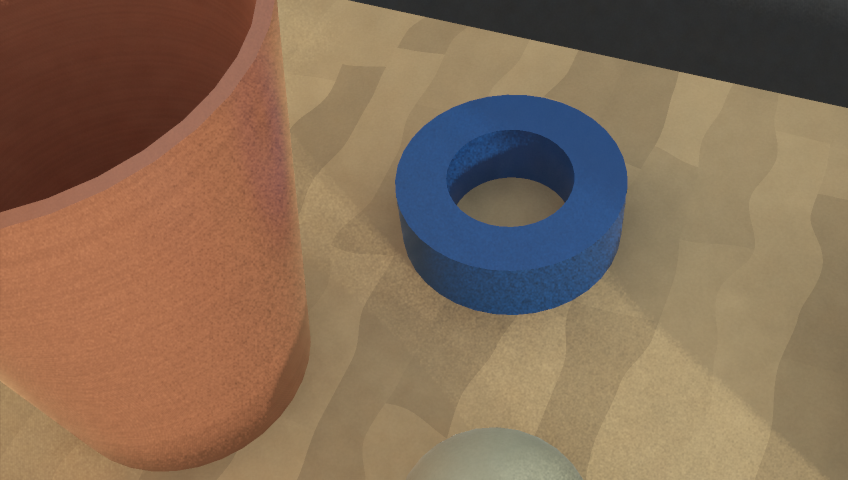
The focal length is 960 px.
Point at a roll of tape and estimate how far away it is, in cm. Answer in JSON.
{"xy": [517, 254], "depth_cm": 22.5}
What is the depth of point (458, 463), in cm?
17.5
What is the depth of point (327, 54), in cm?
30.1
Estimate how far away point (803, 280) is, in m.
0.236
